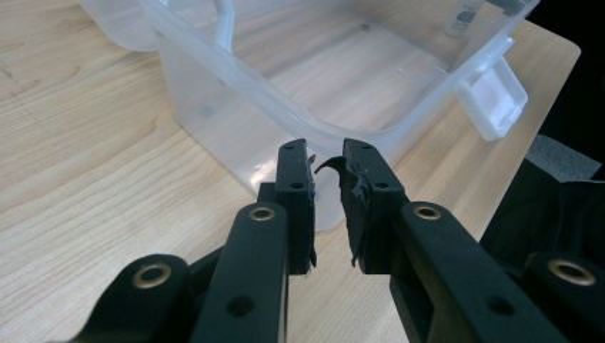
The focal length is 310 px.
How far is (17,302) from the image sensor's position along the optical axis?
0.548 ft

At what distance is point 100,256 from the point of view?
0.616ft

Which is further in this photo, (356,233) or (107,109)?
(107,109)

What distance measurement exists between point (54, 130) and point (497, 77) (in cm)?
34.2

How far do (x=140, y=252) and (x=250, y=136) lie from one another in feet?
0.329

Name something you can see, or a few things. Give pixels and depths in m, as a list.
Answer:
- box wall [214,107]: 0.203 m

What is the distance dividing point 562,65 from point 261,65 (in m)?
0.431

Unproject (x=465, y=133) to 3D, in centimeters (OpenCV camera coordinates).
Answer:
(16.7, -3.8, 31.2)

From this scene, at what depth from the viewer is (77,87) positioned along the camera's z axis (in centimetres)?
26.4

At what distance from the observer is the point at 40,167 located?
215mm

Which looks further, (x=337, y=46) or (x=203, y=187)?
(x=337, y=46)

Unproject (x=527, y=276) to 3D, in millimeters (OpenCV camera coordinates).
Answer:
(45, 21, 61)

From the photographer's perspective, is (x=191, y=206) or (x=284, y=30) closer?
(x=191, y=206)

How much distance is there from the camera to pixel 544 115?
13.91 inches

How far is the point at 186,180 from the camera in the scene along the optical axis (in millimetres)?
228

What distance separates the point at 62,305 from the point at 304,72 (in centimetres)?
27.4

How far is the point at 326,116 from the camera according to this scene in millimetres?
292

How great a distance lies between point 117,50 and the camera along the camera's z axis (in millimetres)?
300
